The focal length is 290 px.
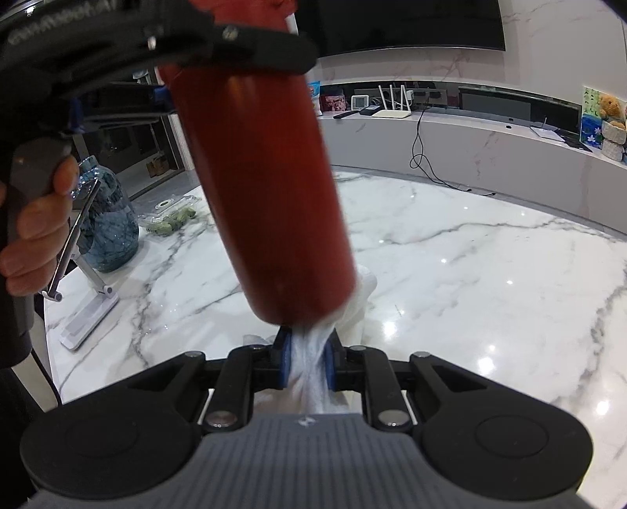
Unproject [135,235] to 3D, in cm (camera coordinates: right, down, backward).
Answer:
(-29.8, -5.0, -44.4)

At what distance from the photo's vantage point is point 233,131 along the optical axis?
0.104 m

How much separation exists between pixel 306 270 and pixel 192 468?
0.097m

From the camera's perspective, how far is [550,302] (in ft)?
0.695

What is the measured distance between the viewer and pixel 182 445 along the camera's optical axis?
4.6cm

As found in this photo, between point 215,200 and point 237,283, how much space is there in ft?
0.707

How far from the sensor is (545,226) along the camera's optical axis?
0.301 metres

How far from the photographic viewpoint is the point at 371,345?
0.232m

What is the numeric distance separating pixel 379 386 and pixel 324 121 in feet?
5.822

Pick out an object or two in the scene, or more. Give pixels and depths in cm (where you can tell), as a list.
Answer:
- crumpled white cloth (314,376): 11.3 cm
- blue glass jar (110,231)
- worktop (470,274): 27.0 cm
- white folding stand (86,313): 32.6 cm

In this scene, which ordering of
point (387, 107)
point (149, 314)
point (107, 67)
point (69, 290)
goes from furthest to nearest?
point (387, 107) → point (69, 290) → point (149, 314) → point (107, 67)

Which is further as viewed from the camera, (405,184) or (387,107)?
(387,107)

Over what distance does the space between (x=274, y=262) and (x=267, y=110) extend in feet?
0.209

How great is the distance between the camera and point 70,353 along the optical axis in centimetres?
27.8

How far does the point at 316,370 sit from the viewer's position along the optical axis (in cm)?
11.3

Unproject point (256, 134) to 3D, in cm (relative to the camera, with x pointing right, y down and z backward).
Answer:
(-2.0, -5.1, -10.6)

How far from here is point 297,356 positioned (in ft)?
0.387

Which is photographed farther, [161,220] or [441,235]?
[161,220]
